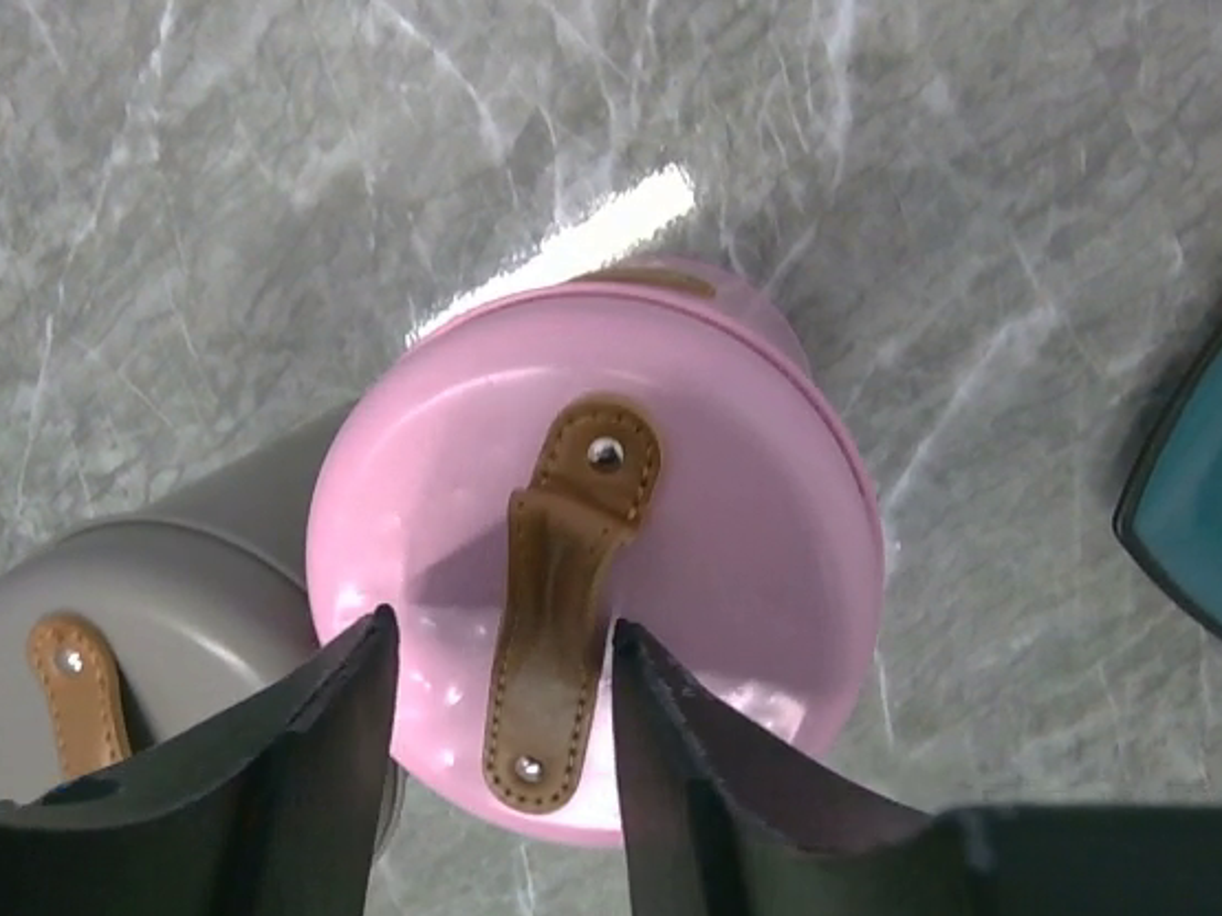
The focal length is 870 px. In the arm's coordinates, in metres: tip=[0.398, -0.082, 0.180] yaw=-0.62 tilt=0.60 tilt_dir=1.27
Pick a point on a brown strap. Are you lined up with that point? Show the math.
Brown strap: at (553, 595)
Going straight down, the gripper lands at: (504, 636)
Error right in the image ≈ 0.010 m
Error up in the image ≈ 0.011 m
Image right, in the arm's axes = (cos(yaw), sin(yaw)) = (cos(-0.62), sin(-0.62)) = (0.814, -0.581)
Image up, in the arm's axes = (-sin(yaw), cos(yaw)) = (0.581, 0.814)
Move = error right * image right + error up * image up = 0.010 * (0.814, -0.581) + 0.011 * (0.581, 0.814) = (0.015, 0.003) m
New position = tip + move = (0.398, -0.082) + (0.015, 0.003) = (0.413, -0.079) m
Length of the move = sqrt(0.015^2 + 0.003^2) = 0.015 m
Lined up (within 0.02 m)? 0.015 < 0.02, so yes
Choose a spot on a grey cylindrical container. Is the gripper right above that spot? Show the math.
Grey cylindrical container: at (168, 617)
Going straight down, the gripper lands at: (504, 636)
Error right in the image ≈ -0.070 m
Error up in the image ≈ -0.007 m, ignoring height (the point only appears above the landing spot because of the viewpoint)
Image right, in the arm's axes = (cos(yaw), sin(yaw)) = (cos(-0.62), sin(-0.62)) = (0.814, -0.581)
Image up, in the arm's axes = (-sin(yaw), cos(yaw)) = (0.581, 0.814)
Move = error right * image right + error up * image up = -0.070 * (0.814, -0.581) + (-0.007) * (0.581, 0.814) = (-0.061, 0.035) m
New position = tip + move = (0.398, -0.082) + (-0.061, 0.035) = (0.337, -0.047) m
Length of the move = sqrt((-0.061)^2 + 0.035^2) = 0.070 m
Lined up (within 0.02 m)? 0.070 >= 0.02, so no
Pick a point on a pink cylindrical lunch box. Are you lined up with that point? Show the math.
Pink cylindrical lunch box: at (718, 551)
Going straight down, the gripper lands at: (504, 636)
Error right in the image ≈ 0.036 m
Error up in the image ≈ 0.017 m
Image right, in the arm's axes = (cos(yaw), sin(yaw)) = (cos(-0.62), sin(-0.62)) = (0.814, -0.581)
Image up, in the arm's axes = (-sin(yaw), cos(yaw)) = (0.581, 0.814)
Move = error right * image right + error up * image up = 0.036 * (0.814, -0.581) + 0.017 * (0.581, 0.814) = (0.039, -0.007) m
New position = tip + move = (0.398, -0.082) + (0.039, -0.007) = (0.437, -0.089) m
Length of the move = sqrt(0.039^2 + (-0.007)^2) = 0.040 m
Lined up (within 0.02 m)? 0.040 >= 0.02, so no
